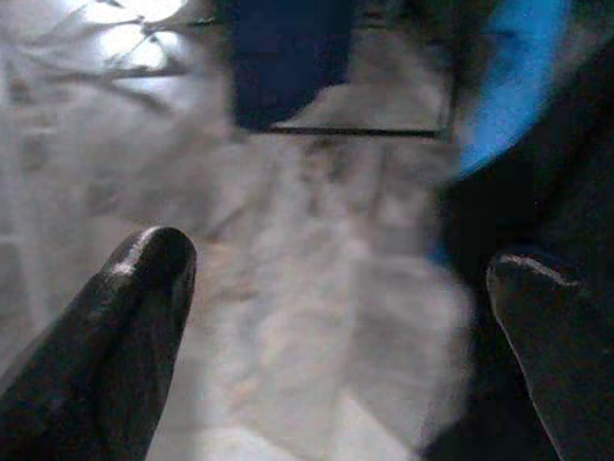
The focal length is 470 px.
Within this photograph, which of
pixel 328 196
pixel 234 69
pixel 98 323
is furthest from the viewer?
pixel 328 196

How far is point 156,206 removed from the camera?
106.5 centimetres

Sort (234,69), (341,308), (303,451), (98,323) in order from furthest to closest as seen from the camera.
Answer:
(341,308) > (303,451) > (234,69) > (98,323)

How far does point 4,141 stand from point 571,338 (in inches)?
33.41

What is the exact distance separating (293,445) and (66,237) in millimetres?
634

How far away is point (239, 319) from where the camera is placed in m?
0.892

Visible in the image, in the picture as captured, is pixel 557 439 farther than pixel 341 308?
No

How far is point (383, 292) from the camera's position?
0.947 meters

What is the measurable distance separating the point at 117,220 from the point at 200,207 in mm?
182

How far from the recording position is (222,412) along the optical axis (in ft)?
2.573

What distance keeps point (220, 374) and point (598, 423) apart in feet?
2.671

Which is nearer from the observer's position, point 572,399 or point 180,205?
point 572,399

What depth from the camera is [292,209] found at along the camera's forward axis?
1.089 meters

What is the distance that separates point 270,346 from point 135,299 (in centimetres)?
81.9

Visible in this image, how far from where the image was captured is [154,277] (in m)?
0.078

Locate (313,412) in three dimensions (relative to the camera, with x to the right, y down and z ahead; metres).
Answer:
(0.012, 0.313, 0.793)

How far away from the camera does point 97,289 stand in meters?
0.070

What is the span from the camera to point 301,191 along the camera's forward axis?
1134 mm

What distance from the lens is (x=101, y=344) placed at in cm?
6.2

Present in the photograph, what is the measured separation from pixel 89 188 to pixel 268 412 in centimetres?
67.2

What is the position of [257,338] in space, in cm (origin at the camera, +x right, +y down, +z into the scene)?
(-9.2, 20.2, 87.1)

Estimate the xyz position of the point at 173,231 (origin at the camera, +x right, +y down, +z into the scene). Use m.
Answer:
(-0.027, 0.000, 0.094)

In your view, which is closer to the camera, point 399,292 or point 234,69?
point 234,69
